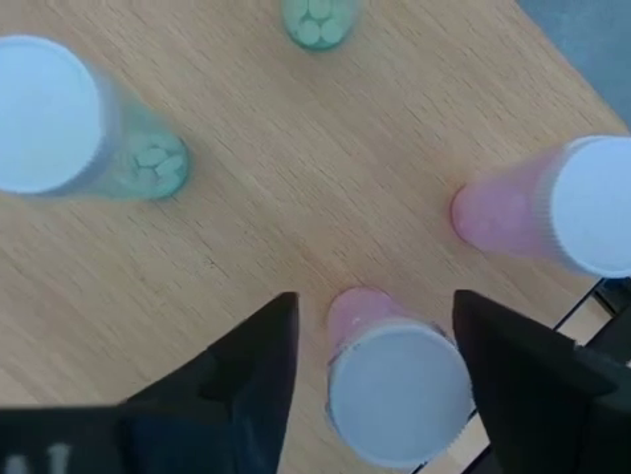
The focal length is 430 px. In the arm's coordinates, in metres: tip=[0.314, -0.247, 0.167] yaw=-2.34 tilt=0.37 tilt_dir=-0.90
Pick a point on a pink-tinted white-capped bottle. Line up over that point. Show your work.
Pink-tinted white-capped bottle: at (395, 379)
Where the gripper would land: (381, 308)
Offset right in the picture ≈ -0.003 m
Offset up in the picture ≈ -0.006 m
Picture right, in the arm's axes = (cos(yaw), sin(yaw)) = (cos(-2.34), sin(-2.34)) = (-0.696, -0.718)
Picture up, in the arm's axes = (-sin(yaw), cos(yaw)) = (0.718, -0.696)
Move = offset right × picture right + offset up × picture up = -0.003 × (-0.696, -0.718) + (-0.006) × (0.718, -0.696) = (-0.002, 0.006) m
New position = tip + move = (0.314, -0.247) + (-0.002, 0.006) = (0.312, -0.241) m
Distance to move = √((-0.002)² + 0.006²) = 0.006 m
Lined up before moving (within 0.02 m)? 0.006 < 0.02, so yes
